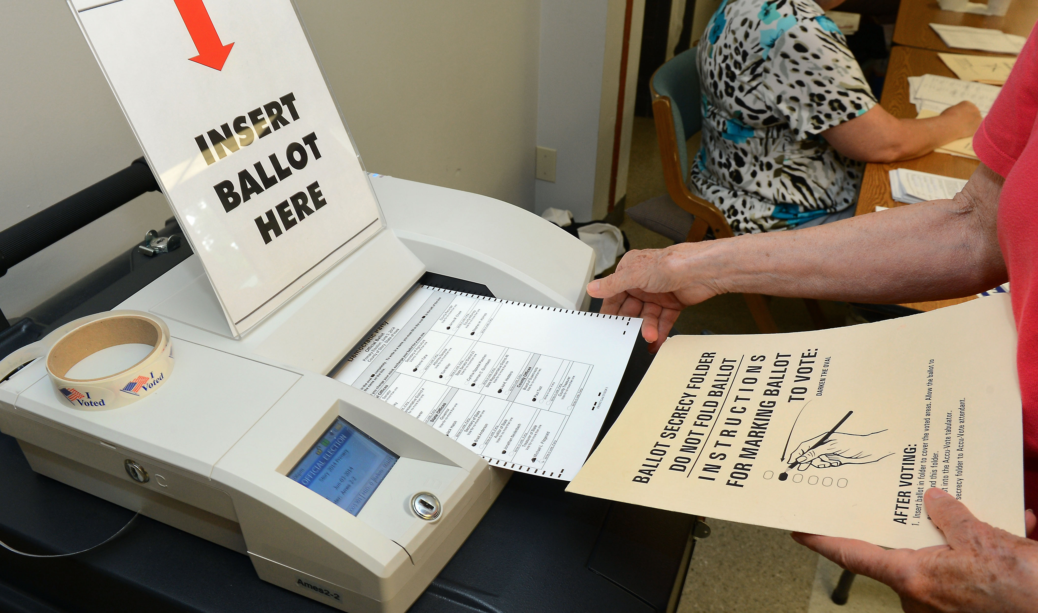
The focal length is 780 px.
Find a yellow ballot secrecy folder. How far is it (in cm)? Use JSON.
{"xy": [828, 428], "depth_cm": 49.2}
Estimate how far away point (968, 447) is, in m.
0.461
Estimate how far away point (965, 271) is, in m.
0.639
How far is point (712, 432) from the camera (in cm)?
51.3
